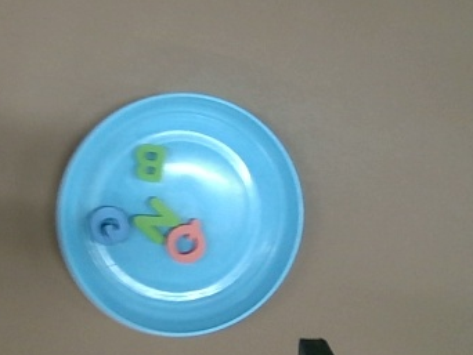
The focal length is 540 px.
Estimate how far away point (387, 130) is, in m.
0.470
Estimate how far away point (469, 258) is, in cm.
48.1
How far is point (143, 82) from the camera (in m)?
0.449
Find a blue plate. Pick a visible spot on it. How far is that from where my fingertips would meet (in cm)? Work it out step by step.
Where the fingertips would meet: at (140, 348), depth ≈ 16.4 cm
Blue plate: at (180, 210), depth ≈ 45.0 cm
Forward = object depth - fingertip depth = 45.0 - 16.4 = 28.6 cm
Right of the fingertips ≈ 1.4 cm
Down from the fingertips ≈ -1.2 cm
Distance = √(forward² + right² + down²) = √(28.6² + 1.4² + (-1.2)²) = 28.7 cm
